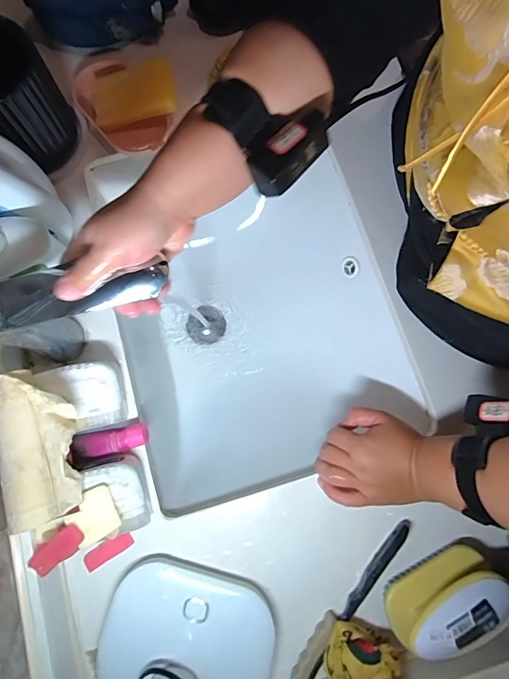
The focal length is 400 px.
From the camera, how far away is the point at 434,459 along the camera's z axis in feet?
1.315

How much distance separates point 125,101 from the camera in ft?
1.577

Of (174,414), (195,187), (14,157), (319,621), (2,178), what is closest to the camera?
(195,187)

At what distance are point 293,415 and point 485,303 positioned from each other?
29.9 centimetres

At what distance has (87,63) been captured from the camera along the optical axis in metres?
0.531

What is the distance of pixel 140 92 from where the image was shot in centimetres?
47.5

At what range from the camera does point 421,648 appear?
14.94 inches

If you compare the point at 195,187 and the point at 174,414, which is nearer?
the point at 195,187

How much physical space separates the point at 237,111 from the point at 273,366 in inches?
15.37

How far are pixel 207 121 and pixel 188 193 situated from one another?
0.054 meters

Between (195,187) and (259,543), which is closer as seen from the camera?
(195,187)

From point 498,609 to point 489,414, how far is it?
0.170m

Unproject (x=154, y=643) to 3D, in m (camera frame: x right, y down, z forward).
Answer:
(-0.099, 0.296, 0.418)

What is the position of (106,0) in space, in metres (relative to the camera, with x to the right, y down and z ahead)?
(-0.191, -0.437, 0.479)

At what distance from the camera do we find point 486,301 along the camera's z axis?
1.177ft

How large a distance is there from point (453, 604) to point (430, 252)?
1.085ft

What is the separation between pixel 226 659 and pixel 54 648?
16.8 centimetres

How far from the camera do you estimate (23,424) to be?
387 millimetres

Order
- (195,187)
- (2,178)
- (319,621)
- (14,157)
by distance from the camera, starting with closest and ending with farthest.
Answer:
(195,187)
(2,178)
(14,157)
(319,621)

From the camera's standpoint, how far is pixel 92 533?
0.405 metres

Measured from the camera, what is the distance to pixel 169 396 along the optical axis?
603mm

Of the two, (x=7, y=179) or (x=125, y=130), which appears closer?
(x=7, y=179)

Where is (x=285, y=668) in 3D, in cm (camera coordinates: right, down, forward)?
(3.0, 32.6, 43.3)
